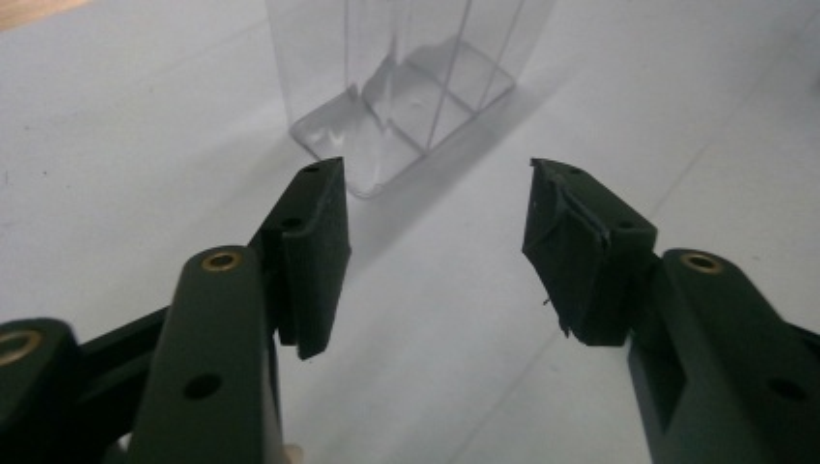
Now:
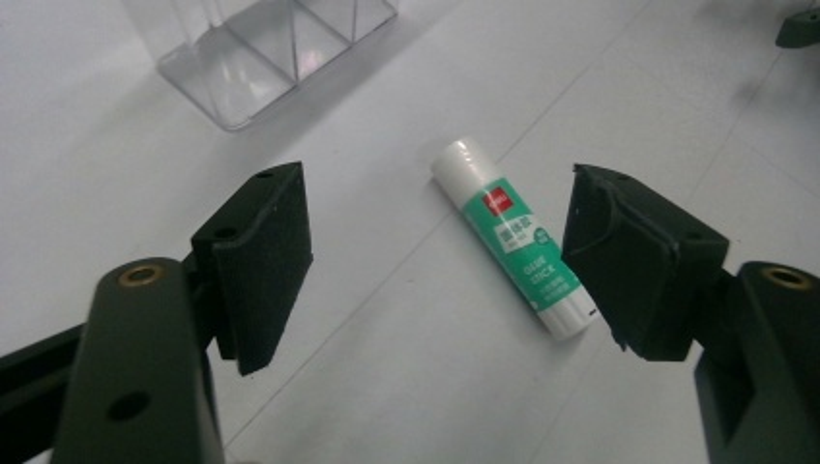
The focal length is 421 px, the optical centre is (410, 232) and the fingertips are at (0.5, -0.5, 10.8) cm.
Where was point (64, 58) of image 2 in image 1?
[206, 121]
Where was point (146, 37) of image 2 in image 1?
[288, 98]
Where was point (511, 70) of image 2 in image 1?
[632, 142]
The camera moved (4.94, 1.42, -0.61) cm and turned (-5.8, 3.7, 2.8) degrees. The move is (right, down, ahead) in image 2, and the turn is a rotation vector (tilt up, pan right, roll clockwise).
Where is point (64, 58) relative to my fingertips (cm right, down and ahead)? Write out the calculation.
In image 1: (206, 121)
Lens distortion: small
Without the rotation = (206, 121) rotated by (5.8, -3.7, -2.8) degrees = (157, 81)
Shift in x = 157 - 64 = 93 px
Pixels from centre = 157 - 410 = -253 px
Depth = (focal length · move right - pixels from centre · move ahead) / shift = (421 · 4.94 - (-253) · (-0.61)) / 93 = (2079.74 - 154.33) / 93 = 1925.41 / 93 = 20.7 cm
Right of the camera = (x - centre x) · depth / focal length = (64 - 410) · 20.7 / 421 = -17.0 cm
Down from the camera = (y - centre y) · depth / focal length = (58 - 232) · 20.7 / 421 = -8.6 cm
Offset = (right, down, depth) - fingertips = (-17.0, -8.6, 20.7) - (0.5, -0.5, 10.8) = (-17.5, -8.1, 9.9) cm
If I closed now, would that point be between the fingertips? no
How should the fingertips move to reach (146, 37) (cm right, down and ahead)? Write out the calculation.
In image 1: (288, 98)
Lens distortion: small
Without the rotation = (288, 98) rotated by (5.8, -3.7, -2.8) degrees = (245, 53)
Shift in x = 245 - 146 = 99 px
Pixels from centre = 245 - 410 = -165 px
Depth = (focal length · move right - pixels from centre · move ahead) / shift = (421 · 4.94 - (-165) · (-0.61)) / 99 = (2079.74 - 100.65) / 99 = 1979.09 / 99 = 20.0 cm
Right of the camera ≈ -12.7 cm
Down from the camera ≈ -9.4 cm
Offset = (right, down, depth) - fingertips = (-12.7, -9.4, 20.0) - (0.5, -0.5, 10.8) = (-13.2, -8.9, 9.2) cm
If I closed now, would that point be between the fingertips? no
